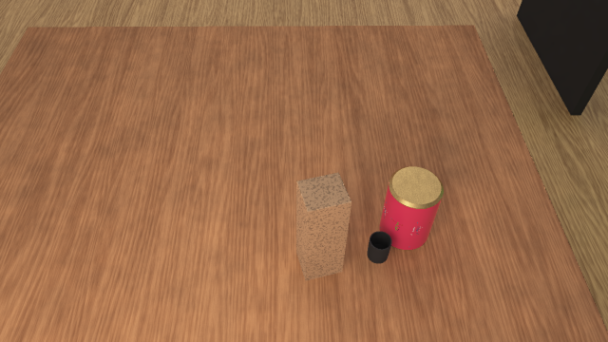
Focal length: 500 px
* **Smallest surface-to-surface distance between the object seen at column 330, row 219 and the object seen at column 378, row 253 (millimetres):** 43
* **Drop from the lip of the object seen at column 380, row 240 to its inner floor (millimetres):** 31
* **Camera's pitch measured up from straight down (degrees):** 41
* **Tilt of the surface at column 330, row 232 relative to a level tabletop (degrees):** 90
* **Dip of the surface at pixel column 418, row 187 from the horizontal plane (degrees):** 0
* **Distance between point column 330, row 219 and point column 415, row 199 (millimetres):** 130
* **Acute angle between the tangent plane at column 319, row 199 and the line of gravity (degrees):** 90
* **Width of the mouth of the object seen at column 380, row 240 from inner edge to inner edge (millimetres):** 29
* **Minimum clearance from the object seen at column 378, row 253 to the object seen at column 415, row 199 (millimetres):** 8
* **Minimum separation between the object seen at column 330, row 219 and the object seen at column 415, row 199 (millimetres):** 76
